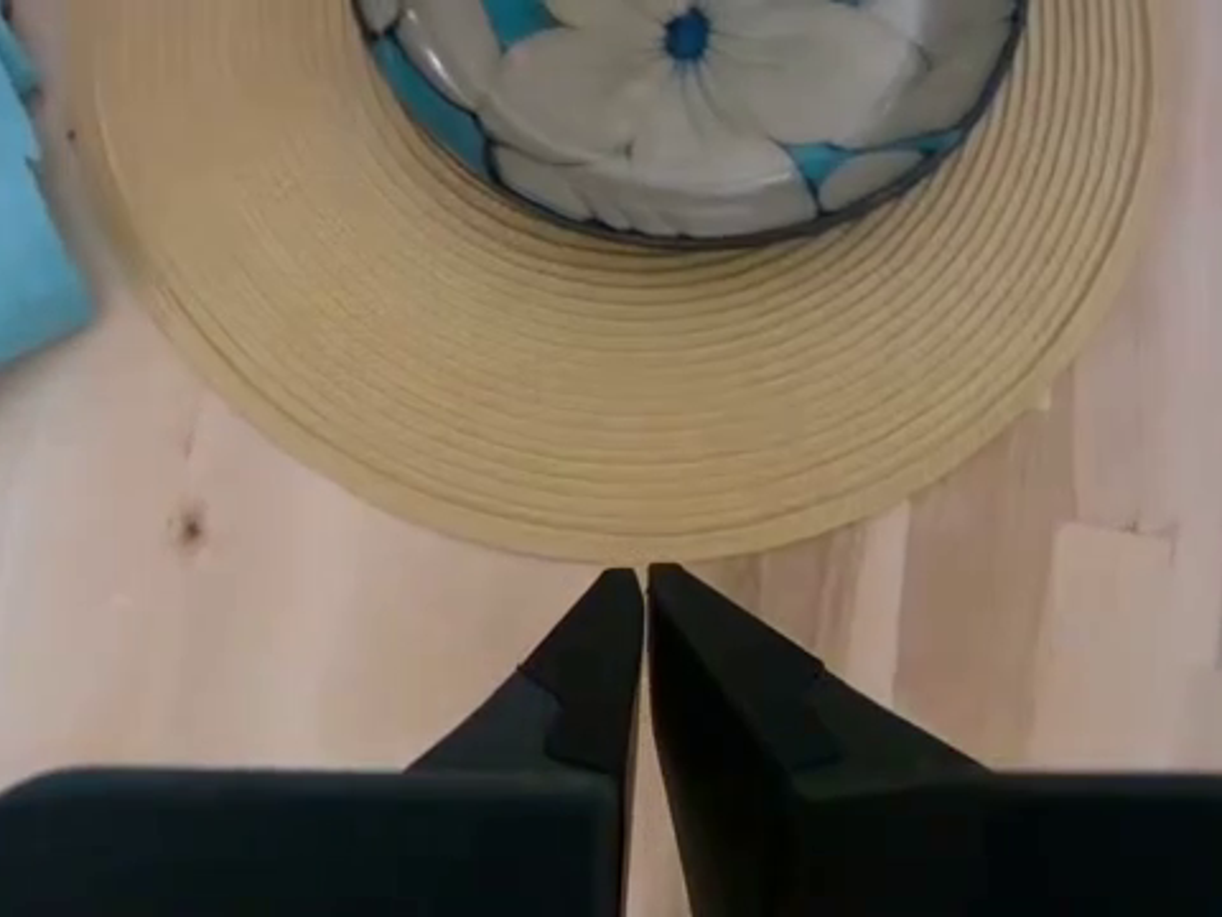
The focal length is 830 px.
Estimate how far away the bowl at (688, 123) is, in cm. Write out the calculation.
Real size ≈ 16.6 cm
Edge pixels: (418, 123), (976, 123)
Apparent size = 976 − 418 = 558 px
Depth = focal length × real size / apparent size = 830 × 16.6 / 558 = 24.7 cm
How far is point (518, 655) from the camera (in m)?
0.245
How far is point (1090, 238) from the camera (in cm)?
26.9
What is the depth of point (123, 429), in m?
0.250
